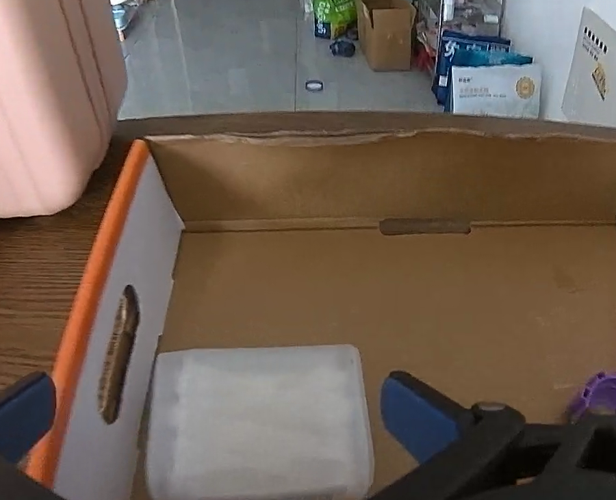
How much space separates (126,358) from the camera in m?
0.218

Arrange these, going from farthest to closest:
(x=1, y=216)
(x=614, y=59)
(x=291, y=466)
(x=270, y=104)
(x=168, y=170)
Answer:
(x=270, y=104)
(x=614, y=59)
(x=1, y=216)
(x=168, y=170)
(x=291, y=466)

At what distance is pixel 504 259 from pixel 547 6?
1468 millimetres

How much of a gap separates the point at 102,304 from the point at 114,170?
195 mm

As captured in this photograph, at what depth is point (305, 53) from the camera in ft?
7.373

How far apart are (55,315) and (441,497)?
0.857 ft

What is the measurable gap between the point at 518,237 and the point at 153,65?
2271 millimetres

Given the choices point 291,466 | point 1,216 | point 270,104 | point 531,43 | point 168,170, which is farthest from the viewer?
point 270,104

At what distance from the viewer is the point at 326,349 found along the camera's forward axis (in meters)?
0.212

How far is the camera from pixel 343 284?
289mm

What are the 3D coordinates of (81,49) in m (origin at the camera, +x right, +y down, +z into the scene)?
(-0.137, -0.127, 0.279)

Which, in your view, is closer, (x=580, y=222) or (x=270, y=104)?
(x=580, y=222)

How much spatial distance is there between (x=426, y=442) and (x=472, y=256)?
0.206 meters

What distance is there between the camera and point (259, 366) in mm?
204

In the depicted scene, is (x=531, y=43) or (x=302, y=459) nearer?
(x=302, y=459)

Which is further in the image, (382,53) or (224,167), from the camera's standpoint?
(382,53)

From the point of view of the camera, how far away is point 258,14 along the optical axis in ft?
8.570

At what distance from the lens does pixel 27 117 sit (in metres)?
0.253

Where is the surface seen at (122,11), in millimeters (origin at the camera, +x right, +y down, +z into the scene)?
(-968, -1320, 2451)

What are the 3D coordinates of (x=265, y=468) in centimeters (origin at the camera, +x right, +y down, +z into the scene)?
(-1.4, 8.1, 17.9)

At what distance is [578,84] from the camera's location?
122.5 centimetres

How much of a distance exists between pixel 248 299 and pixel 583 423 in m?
0.213

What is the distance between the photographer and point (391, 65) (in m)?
2.058
